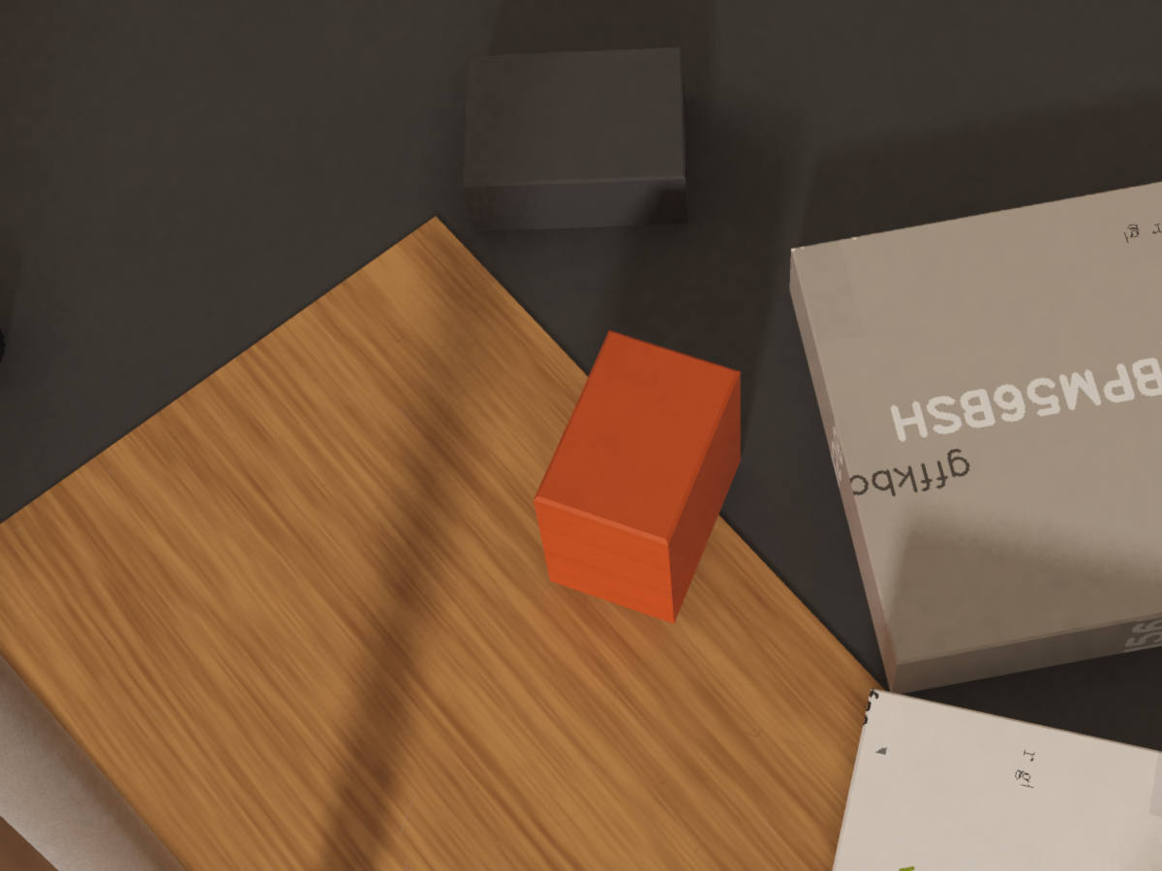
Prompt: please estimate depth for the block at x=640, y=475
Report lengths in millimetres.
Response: 589 millimeters.

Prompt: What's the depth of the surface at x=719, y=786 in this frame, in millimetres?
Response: 609 millimeters.

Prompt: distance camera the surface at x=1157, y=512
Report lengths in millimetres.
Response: 611 millimeters.

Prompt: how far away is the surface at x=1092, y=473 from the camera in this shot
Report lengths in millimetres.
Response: 618 millimeters.

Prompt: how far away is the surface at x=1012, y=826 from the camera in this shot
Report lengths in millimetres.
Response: 538 millimeters.

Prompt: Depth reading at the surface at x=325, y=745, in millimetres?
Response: 623 millimeters.

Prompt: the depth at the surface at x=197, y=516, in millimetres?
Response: 659 millimeters.

